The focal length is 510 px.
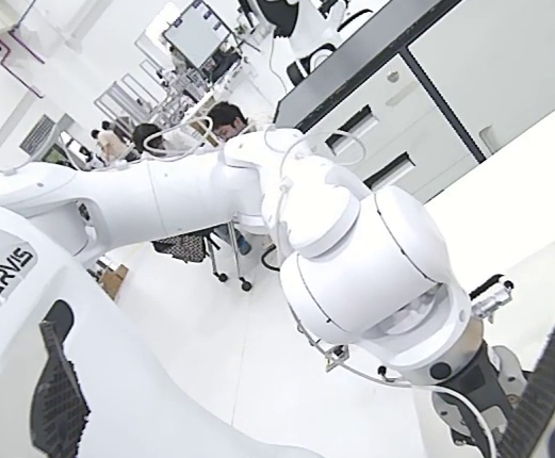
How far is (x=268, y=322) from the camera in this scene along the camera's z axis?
2821 millimetres

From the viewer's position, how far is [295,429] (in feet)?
6.549

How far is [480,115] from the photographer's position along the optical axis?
3.467 ft

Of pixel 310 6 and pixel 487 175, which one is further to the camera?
pixel 310 6

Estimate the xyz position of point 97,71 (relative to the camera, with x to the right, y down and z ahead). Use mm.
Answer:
(-2035, -1719, 6142)

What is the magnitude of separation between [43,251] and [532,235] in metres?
0.563

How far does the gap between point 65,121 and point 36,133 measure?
1.232ft

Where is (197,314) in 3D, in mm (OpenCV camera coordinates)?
(-580, 598, 3525)

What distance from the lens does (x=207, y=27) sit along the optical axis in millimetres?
4266

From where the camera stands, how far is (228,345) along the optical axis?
2979 millimetres

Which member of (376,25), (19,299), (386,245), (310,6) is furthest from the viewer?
(310,6)

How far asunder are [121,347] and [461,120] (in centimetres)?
87.1

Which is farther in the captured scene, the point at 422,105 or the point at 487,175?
the point at 422,105

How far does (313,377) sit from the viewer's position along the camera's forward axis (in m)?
2.141

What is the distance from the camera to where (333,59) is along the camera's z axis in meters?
1.231

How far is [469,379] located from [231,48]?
411.3 centimetres

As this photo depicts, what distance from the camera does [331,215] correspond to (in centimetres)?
31.9

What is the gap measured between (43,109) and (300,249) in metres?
6.620

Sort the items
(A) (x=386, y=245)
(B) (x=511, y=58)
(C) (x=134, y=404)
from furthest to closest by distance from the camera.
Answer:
(B) (x=511, y=58) > (C) (x=134, y=404) > (A) (x=386, y=245)

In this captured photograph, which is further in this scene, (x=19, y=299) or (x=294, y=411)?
(x=294, y=411)

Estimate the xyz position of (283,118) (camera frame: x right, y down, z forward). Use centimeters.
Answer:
(0.5, -23.9, 117.8)

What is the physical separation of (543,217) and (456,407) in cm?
39.9

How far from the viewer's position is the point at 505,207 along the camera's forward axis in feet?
2.410
